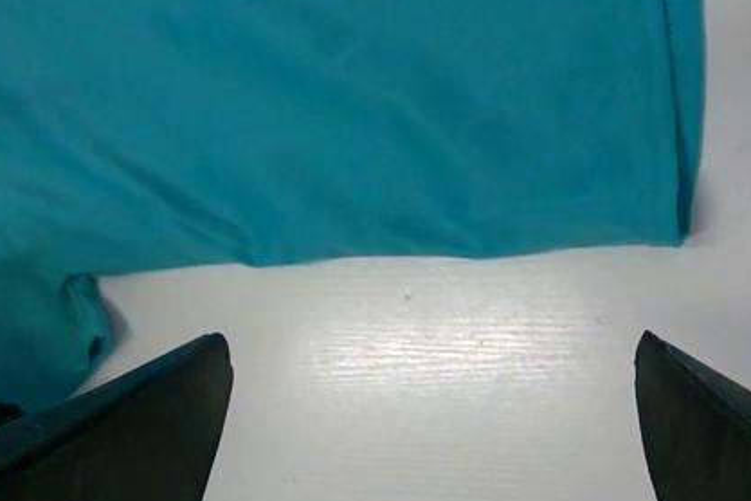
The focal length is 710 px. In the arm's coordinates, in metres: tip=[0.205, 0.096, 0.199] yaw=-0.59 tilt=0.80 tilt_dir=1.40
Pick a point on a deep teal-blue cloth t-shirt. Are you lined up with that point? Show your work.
Deep teal-blue cloth t-shirt: pixel (153, 51)
Spot straight below the gripper: (608, 244)
Error right in the image ≈ -0.256 m
Error up in the image ≈ 0.098 m
Image right, in the arm's axes = (cos(yaw), sin(yaw)) = (cos(-0.59), sin(-0.59)) = (0.831, -0.556)
Image up, in the arm's axes = (-sin(yaw), cos(yaw)) = (0.556, 0.831)
Move = error right × image right + error up × image up = -0.256 × (0.831, -0.556) + 0.098 × (0.556, 0.831) = (-0.158, 0.224) m
Goal = tip + move = (0.205, 0.096) + (-0.158, 0.224) = (0.047, 0.320) m
Length of the move = √((-0.158)² + 0.224²) = 0.274 m
Lined up (within 0.02 m)? 0.274 ≥ 0.02, so no
